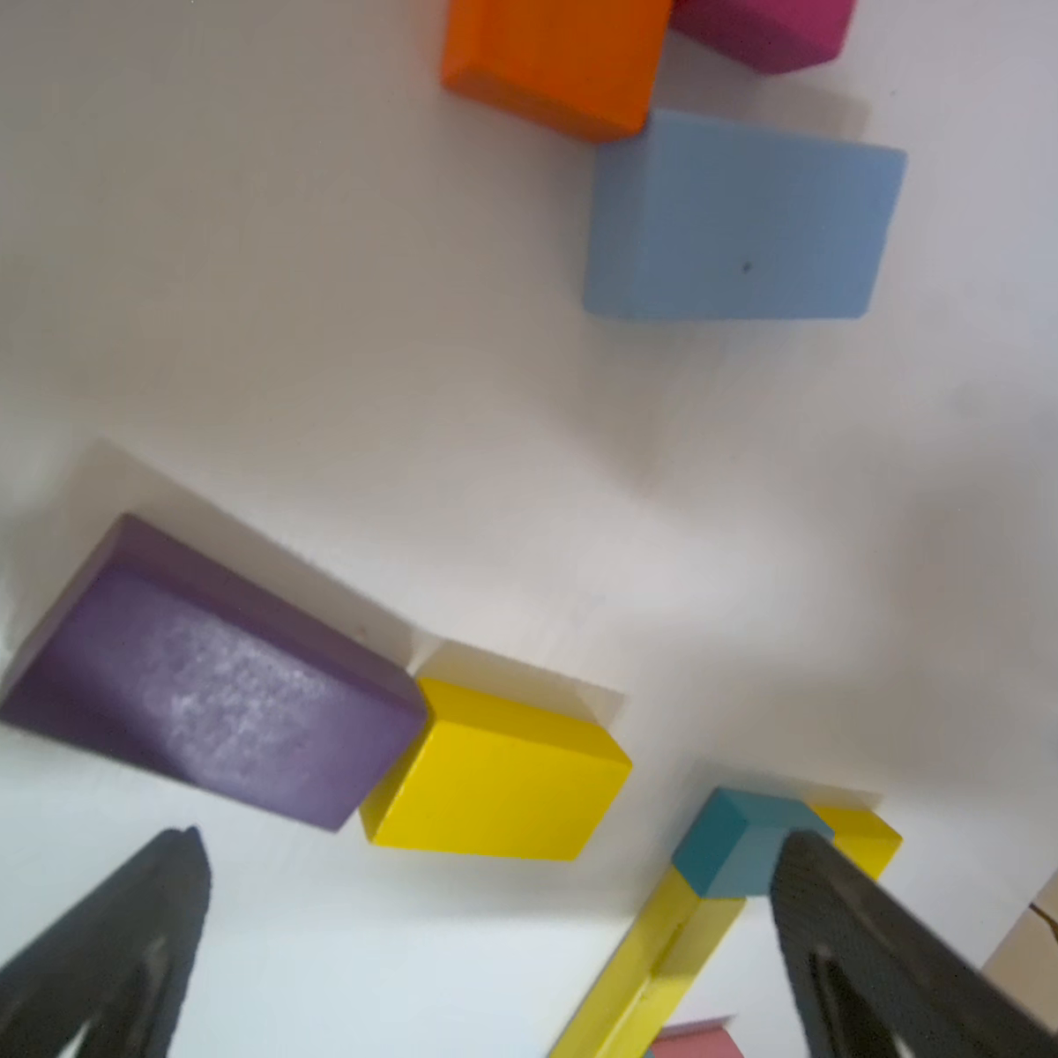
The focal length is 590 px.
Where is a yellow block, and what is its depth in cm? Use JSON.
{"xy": [507, 780], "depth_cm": 12.6}
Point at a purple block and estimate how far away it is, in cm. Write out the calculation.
Pixel: (172, 670)
Edge pixels: (51, 609), (370, 789)
Apparent span = √((370 - 51)² + (789 - 609)²) = 366 px
Real span ≈ 5.9 cm
Distance from the camera = focal length · real span / apparent span = 590 · 5.9 / 366 = 9.5 cm
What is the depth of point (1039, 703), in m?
0.294
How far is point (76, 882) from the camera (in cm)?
10.9
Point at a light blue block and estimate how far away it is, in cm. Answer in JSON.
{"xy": [742, 218], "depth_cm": 10.1}
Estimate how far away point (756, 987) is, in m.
0.278
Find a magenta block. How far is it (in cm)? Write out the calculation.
Pixel: (778, 34)
Edge pixels: (692, 37), (845, 37)
Apparent span = 845 - 692 = 153 px
Real span ≈ 2.4 cm
Distance from the camera = focal length · real span / apparent span = 590 · 2.4 / 153 = 9.3 cm
